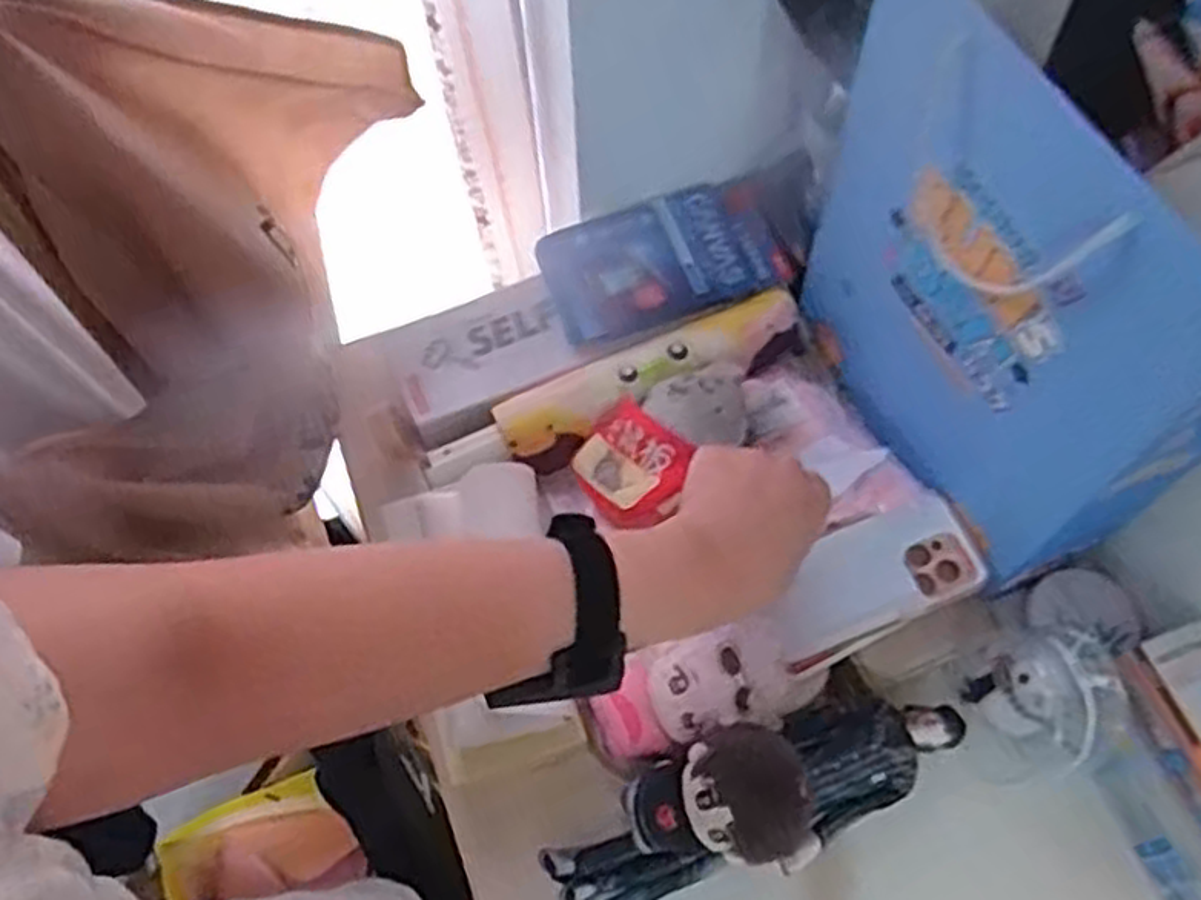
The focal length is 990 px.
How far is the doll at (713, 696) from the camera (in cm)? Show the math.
Edge pixels: (592, 740), (825, 674)
Real span ≈ 14.8 cm
Span in pixels = √((825 - 592)² + (740 - 674)²) = 242 px
Distance from the camera = focal length × real span / span in pixels = 990 × 14.8 / 242 = 60.5 cm
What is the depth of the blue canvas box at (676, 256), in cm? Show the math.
Edge pixels: (550, 297), (768, 223)
Real span ≈ 17.3 cm
Span in pixels = √((768 - 550)² + (297 - 223)²) = 230 px
Distance from the camera = focal length × real span / span in pixels = 990 × 17.3 / 230 = 74.5 cm
